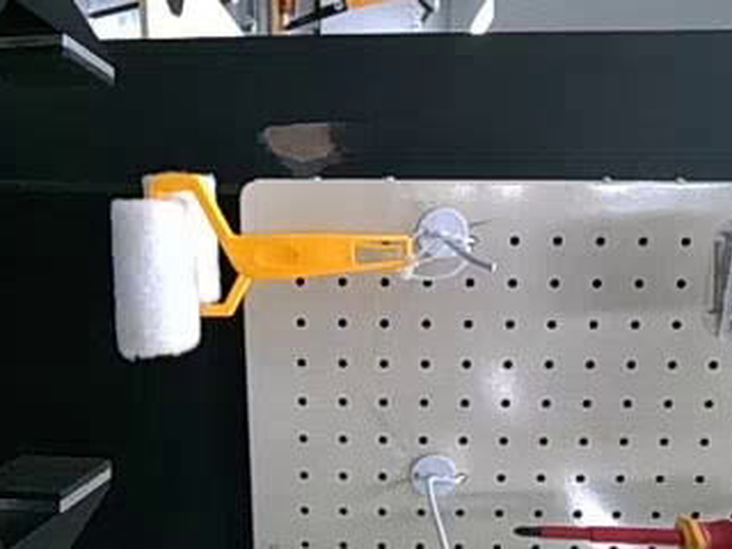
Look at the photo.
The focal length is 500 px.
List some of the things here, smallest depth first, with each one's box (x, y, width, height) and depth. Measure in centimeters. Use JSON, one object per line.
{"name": "white hook", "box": [403, 208, 93, 73], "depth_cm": 33.0}
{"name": "white hook", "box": [412, 455, 55, 94], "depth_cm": 35.7}

